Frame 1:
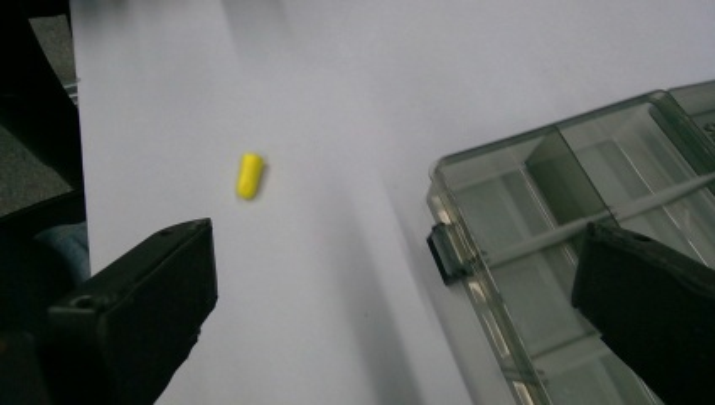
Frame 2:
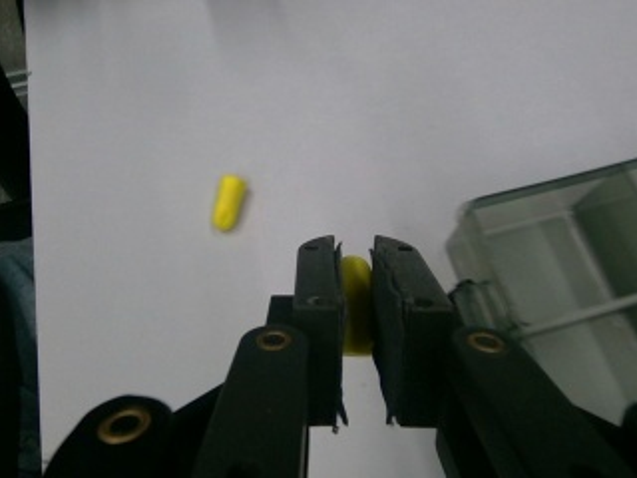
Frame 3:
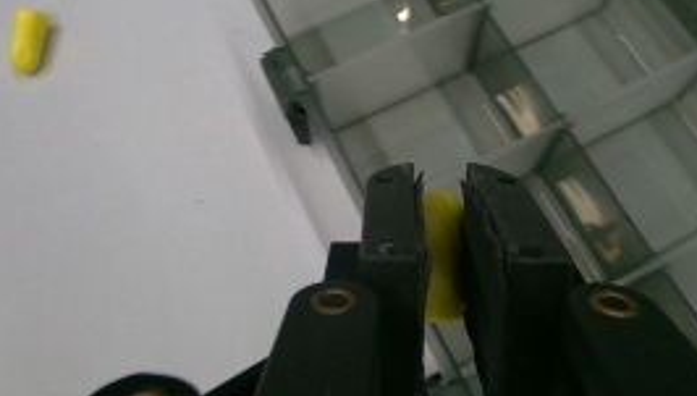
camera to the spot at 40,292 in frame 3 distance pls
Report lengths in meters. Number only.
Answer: 0.208
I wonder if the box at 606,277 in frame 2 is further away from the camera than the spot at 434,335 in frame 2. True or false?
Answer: True
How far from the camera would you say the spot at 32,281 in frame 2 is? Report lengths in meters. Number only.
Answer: 0.277
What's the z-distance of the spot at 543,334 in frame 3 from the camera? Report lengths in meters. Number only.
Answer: 0.068
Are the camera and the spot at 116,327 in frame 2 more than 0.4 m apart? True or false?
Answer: False
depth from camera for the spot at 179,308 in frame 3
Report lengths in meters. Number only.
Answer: 0.202
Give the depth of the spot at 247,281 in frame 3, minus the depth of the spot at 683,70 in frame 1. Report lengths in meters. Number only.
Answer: -0.041
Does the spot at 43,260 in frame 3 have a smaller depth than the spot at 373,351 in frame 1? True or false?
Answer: False
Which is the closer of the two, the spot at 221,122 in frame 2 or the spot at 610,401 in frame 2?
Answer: spot at 610,401 in frame 2
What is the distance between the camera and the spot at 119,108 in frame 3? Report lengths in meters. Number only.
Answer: 0.229
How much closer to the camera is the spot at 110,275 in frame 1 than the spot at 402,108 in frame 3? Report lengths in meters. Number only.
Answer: 0.154
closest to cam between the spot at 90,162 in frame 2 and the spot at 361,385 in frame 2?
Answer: spot at 361,385 in frame 2
